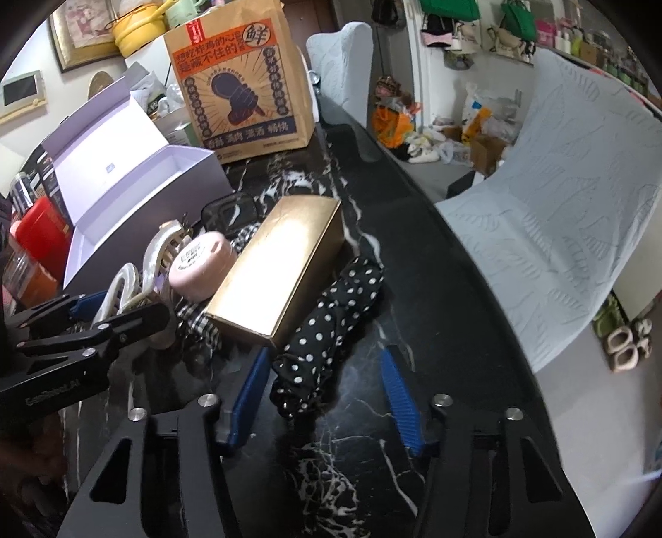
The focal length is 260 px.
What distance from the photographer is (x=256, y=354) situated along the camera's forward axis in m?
0.10

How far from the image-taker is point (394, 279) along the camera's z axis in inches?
6.36

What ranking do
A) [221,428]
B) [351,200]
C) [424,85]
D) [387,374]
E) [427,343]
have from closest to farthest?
[221,428]
[387,374]
[427,343]
[351,200]
[424,85]

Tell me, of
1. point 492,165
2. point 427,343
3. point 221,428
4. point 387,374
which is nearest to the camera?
point 221,428

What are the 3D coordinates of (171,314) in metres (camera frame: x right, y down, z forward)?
(-0.105, 0.021, 0.149)

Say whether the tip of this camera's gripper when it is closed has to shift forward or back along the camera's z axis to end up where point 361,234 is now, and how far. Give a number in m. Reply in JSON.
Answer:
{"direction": "forward", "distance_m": 0.062}

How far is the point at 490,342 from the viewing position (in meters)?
0.12

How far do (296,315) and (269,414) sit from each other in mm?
58

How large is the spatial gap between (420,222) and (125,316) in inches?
8.48

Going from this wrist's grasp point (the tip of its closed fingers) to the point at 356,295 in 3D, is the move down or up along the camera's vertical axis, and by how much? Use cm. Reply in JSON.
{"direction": "up", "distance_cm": 3.0}

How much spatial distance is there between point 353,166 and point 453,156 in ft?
5.54

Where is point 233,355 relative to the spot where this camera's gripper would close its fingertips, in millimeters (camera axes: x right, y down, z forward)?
(-59, 10, 21)

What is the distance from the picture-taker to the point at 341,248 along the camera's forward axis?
7.31 inches

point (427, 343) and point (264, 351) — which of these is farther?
point (427, 343)

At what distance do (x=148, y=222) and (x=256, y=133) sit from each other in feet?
0.60

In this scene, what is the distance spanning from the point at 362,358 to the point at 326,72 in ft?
2.66

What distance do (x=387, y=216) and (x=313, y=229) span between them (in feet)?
0.27

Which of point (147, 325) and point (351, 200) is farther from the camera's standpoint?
point (351, 200)

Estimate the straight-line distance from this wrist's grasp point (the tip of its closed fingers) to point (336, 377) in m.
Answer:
0.01

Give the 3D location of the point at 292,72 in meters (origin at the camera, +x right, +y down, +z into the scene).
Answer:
(-0.040, -0.250, 0.225)

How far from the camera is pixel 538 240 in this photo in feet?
1.40

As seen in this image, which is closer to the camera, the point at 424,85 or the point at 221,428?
the point at 221,428

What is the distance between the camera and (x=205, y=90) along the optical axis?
0.771 feet

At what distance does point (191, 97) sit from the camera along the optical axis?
239mm

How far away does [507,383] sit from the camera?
0.349ft

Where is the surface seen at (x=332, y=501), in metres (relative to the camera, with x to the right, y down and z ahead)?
(0.003, 0.107, 0.091)

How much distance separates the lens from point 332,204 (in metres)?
0.16
